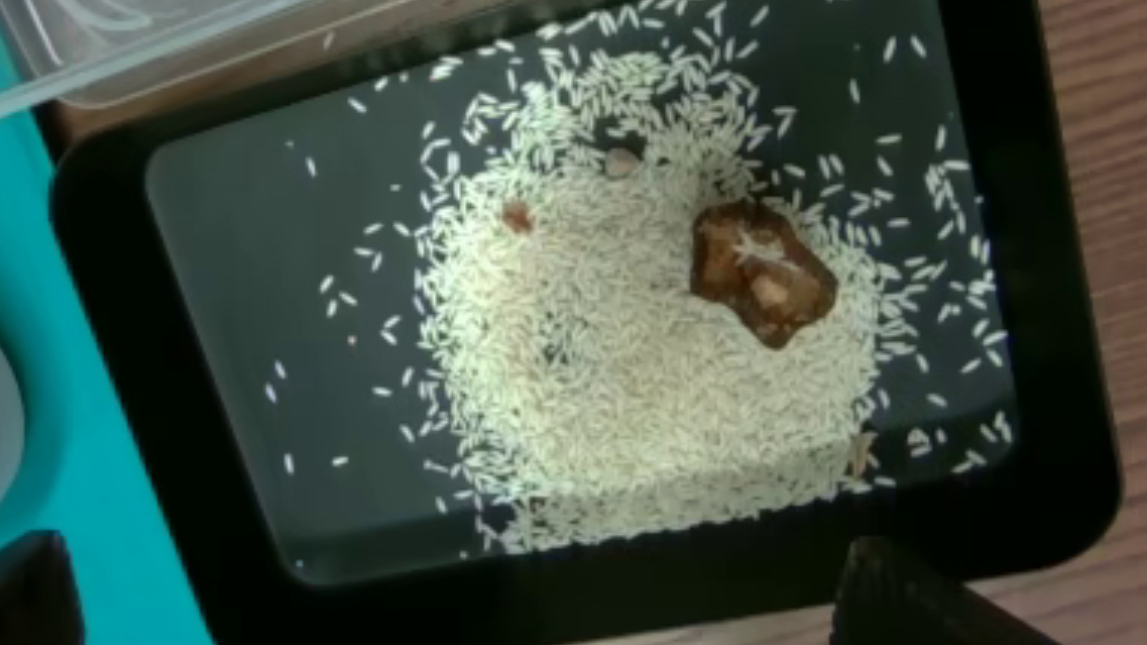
Width of the black tray seen at (343, 595) please. (in m) Tell me briefly. -> The physical width of the black tray seen at (343, 595) comes out to 0.192 m.
Actual length of the black tray seen at (343, 595), please. (in m) Tell me briefly. -> Judging from the image, the black tray seen at (343, 595) is about 0.272 m long.
From this vantage point, how far off is the black tray seen at (343, 595) in m? Tell me briefly. -> The camera is separated from the black tray seen at (343, 595) by 0.346 m.
